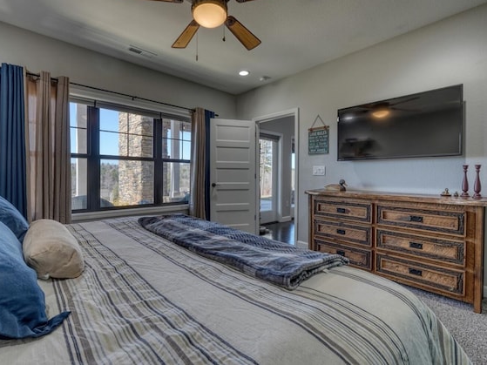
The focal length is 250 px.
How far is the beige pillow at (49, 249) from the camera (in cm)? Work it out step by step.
Edge pixels: (22, 249), (81, 249)
Physical span ≈ 24.0 cm
Span in the image = 81 - 22 = 59 px
Distance = focal length * physical span / span in the image = 250 * 24.0 / 59 = 101.7 cm
